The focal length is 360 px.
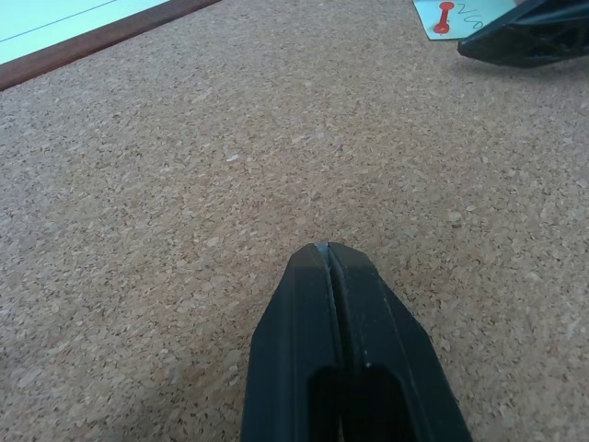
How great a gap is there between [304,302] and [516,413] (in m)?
0.058

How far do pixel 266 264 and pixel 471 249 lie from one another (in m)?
0.062

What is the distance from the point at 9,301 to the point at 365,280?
9.8 centimetres

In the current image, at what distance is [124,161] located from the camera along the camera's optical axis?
0.130 meters

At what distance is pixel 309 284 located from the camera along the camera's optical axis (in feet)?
0.260

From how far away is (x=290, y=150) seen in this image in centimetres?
13.2

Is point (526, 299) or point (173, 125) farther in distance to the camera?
point (173, 125)

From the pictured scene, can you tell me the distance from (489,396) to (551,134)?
0.342 feet

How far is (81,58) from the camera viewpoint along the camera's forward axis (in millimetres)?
172

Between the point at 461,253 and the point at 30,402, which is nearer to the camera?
the point at 30,402

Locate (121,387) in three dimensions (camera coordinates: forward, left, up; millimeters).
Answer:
(87, 42, -40)

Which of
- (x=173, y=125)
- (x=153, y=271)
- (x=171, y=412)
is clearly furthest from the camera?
(x=173, y=125)

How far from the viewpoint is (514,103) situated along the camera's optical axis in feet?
0.480

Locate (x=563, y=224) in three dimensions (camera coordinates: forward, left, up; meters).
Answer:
(0.113, -0.085, 0.000)

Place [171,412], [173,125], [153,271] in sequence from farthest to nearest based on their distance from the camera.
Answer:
[173,125] > [153,271] > [171,412]

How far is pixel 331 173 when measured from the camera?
0.126 m

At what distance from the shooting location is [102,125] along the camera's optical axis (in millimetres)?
142

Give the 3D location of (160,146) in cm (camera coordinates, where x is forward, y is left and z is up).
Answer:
(13.5, 5.0, 2.9)

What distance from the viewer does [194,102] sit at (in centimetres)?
14.9

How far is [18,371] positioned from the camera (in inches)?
3.52

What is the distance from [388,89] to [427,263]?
0.083 m

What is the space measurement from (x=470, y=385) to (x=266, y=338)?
0.174 feet

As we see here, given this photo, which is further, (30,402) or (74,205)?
(74,205)
